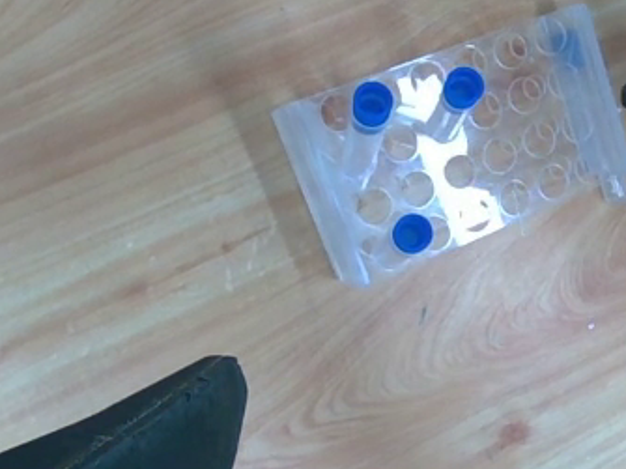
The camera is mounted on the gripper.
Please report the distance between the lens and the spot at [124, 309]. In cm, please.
Roughly 33.3 centimeters
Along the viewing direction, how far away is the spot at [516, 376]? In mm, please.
Roughly 367 millimeters
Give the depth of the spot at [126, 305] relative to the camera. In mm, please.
Roughly 333 millimeters
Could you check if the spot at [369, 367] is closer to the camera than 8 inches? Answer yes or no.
No
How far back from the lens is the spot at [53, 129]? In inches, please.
Roughly 12.8 inches
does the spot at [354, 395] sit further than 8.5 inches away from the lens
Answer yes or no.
Yes
